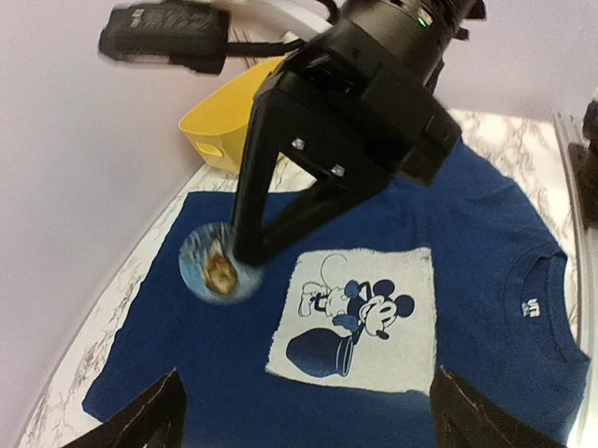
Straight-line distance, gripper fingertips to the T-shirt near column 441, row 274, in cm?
30.2
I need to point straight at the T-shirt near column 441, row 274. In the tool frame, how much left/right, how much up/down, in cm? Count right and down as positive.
16.0, 10.6
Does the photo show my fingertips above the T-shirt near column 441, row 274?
no
